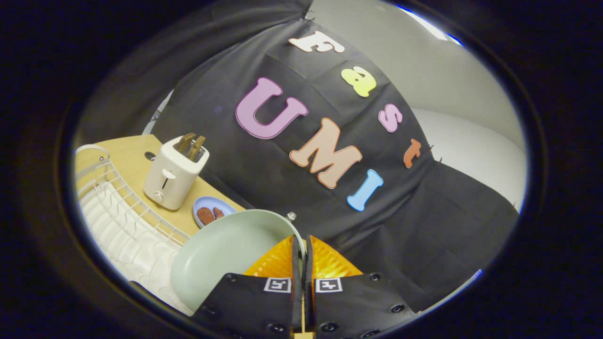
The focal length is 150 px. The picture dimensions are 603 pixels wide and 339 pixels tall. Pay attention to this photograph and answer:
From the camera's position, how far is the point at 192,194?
1.609ft

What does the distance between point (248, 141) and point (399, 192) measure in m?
1.186

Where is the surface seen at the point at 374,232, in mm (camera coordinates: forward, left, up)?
(1127, -598, -557)

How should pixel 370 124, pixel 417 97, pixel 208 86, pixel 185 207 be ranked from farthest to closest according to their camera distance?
1. pixel 417 97
2. pixel 370 124
3. pixel 208 86
4. pixel 185 207

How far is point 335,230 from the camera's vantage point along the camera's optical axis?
0.956m

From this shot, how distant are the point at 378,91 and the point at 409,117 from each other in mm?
411

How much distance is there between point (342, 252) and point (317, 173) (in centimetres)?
75.3

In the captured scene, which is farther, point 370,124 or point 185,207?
point 370,124

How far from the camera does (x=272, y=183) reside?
81.7 cm

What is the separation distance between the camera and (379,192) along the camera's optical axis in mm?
1046

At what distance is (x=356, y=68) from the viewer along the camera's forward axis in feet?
2.578

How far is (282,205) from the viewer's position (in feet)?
2.813

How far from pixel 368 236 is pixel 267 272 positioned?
1.287 m

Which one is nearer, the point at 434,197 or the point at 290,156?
the point at 290,156

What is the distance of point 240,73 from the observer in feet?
2.013

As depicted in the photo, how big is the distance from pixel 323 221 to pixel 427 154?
1.262m

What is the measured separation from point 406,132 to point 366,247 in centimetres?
113.7

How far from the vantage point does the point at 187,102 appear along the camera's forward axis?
57.5 centimetres

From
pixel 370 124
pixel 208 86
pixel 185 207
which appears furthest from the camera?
pixel 370 124

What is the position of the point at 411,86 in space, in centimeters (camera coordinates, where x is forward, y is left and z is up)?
(158.4, -172.9, 164.1)

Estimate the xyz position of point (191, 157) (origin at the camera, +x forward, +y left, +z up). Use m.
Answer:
(0.372, 0.339, 0.061)

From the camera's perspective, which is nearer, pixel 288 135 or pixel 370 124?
pixel 288 135

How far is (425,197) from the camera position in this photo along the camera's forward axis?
1065 millimetres
